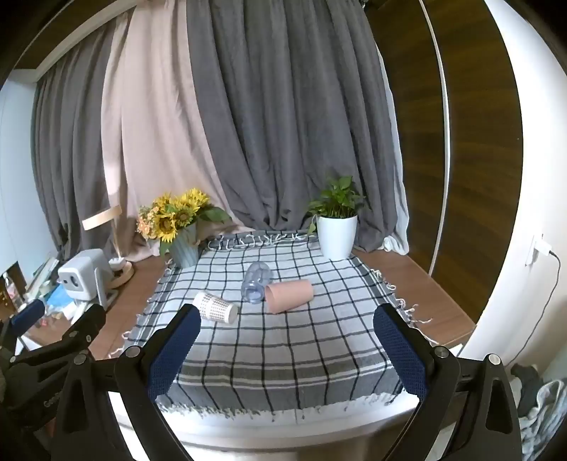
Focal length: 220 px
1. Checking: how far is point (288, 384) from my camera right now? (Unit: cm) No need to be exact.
34 centimeters.
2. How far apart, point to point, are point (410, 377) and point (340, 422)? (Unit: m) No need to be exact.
Close to 0.61 meters.
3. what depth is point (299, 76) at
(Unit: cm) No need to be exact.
Point (299, 76) sits about 61 centimeters away.
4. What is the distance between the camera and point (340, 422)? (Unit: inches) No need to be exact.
It's about 18 inches away.
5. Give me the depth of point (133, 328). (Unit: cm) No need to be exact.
46 centimeters, roughly.
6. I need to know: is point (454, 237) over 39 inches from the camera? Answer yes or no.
no
